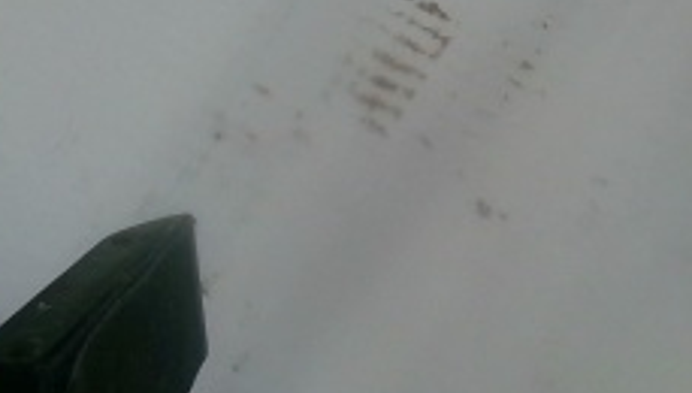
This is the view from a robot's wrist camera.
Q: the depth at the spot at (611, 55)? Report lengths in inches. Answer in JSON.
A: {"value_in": 12.6}
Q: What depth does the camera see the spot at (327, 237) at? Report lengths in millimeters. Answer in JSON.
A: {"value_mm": 328}
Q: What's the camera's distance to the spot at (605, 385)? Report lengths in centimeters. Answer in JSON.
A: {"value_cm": 30.9}
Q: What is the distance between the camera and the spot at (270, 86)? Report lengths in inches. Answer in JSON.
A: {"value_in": 13.2}
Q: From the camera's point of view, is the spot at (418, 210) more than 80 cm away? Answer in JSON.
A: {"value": false}
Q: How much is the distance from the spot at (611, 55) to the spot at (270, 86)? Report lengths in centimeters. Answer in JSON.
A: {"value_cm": 17.3}
